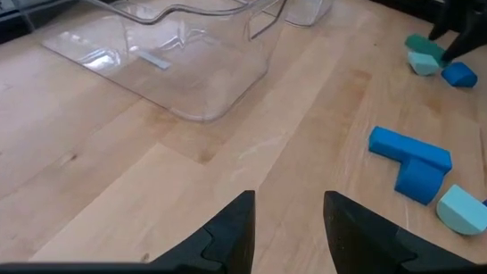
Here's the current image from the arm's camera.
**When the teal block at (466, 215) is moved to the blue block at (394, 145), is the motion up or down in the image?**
Up.

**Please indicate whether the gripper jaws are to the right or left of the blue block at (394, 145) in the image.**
Left.

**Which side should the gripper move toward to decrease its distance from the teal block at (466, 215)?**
Right.

